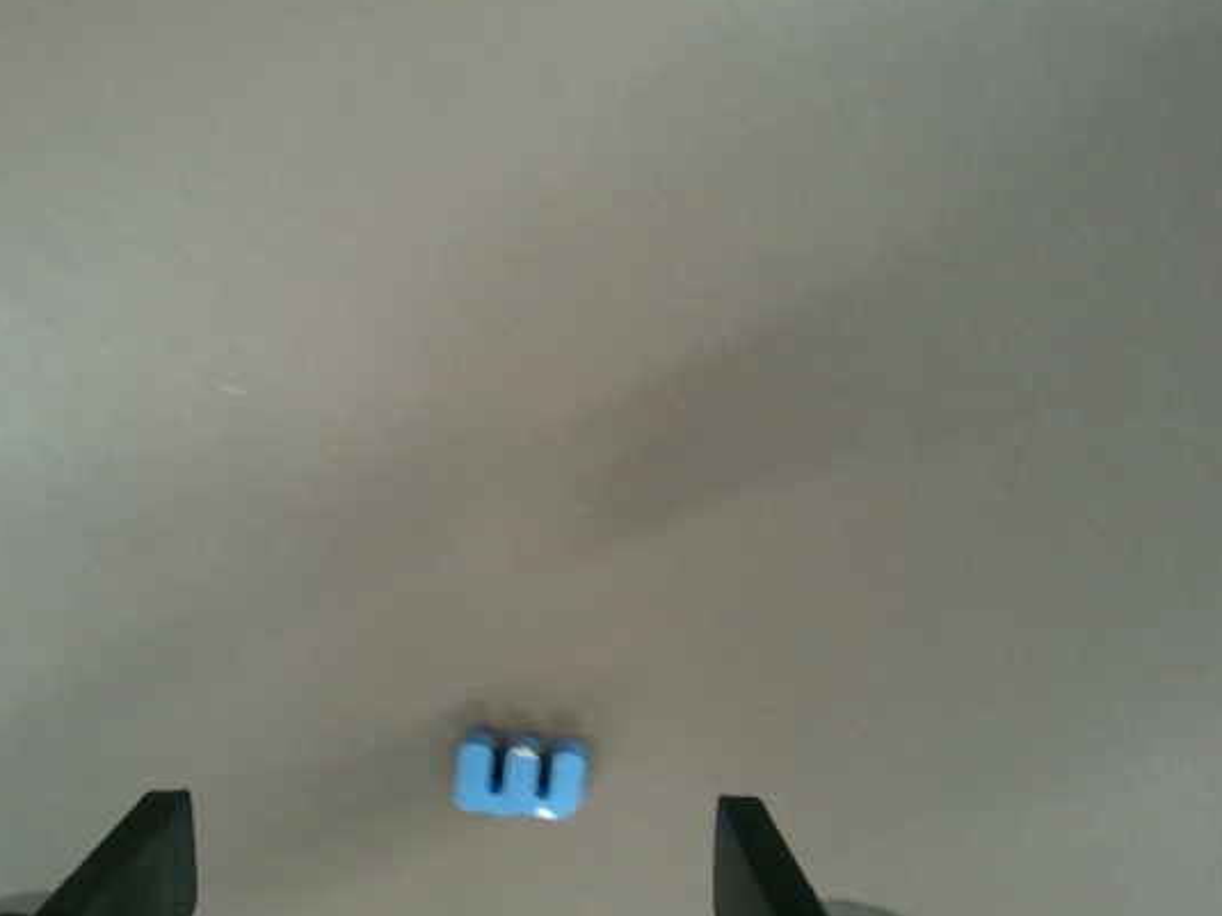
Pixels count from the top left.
How long is it, the small blue letter (centimeters)? Digits only.
3.9
Tell me how wide the small blue letter is. [centimeters] Digits only.
2.5
Camera distance of the small blue letter (centimeters)? Digits only.
25.9
